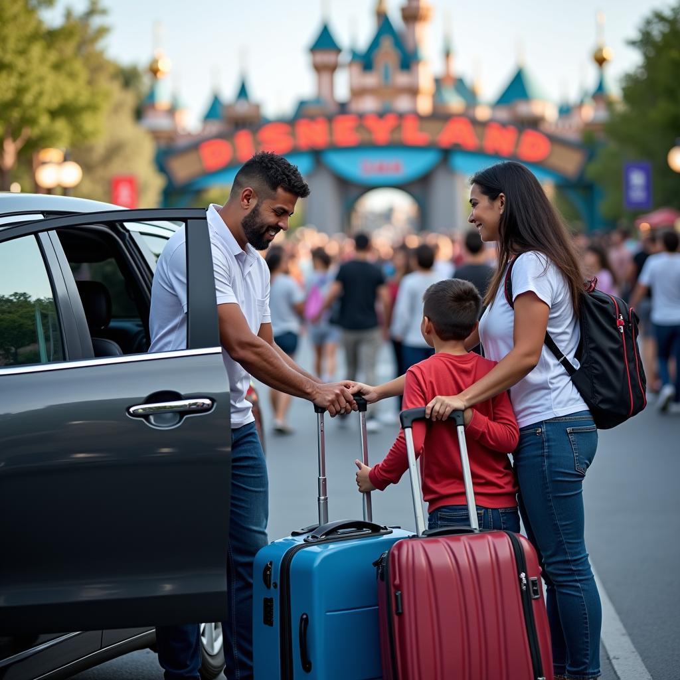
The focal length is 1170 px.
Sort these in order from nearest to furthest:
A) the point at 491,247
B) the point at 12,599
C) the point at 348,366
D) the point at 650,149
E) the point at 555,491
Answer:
the point at 12,599, the point at 555,491, the point at 348,366, the point at 491,247, the point at 650,149

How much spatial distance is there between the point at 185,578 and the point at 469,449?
1009mm

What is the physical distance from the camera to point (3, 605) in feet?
10.4

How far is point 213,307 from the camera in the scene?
11.6ft

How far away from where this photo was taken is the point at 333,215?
196 ft

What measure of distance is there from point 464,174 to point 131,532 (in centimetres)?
5255

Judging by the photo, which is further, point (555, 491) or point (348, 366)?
point (348, 366)

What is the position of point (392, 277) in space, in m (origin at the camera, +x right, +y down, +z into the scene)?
(0.93, -1.09, 20.64)

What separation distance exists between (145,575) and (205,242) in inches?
40.2

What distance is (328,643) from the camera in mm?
3215

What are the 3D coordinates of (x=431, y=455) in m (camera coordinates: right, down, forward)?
(0.29, 0.37, 3.72)

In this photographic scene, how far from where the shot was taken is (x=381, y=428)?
38.7ft

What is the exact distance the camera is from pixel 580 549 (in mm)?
3807

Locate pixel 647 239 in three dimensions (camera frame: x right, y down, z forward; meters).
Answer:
(3.96, -1.30, 15.12)

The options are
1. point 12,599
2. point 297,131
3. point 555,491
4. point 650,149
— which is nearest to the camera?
point 12,599

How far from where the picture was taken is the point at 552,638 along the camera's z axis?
3.99m

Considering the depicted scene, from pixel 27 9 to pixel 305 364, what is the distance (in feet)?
57.7

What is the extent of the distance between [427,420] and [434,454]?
0.41 feet

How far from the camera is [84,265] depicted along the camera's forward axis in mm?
4938

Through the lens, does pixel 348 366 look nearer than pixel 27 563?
No

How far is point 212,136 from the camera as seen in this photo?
5141 cm

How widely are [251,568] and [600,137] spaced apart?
72.0 meters

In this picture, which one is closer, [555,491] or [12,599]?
[12,599]
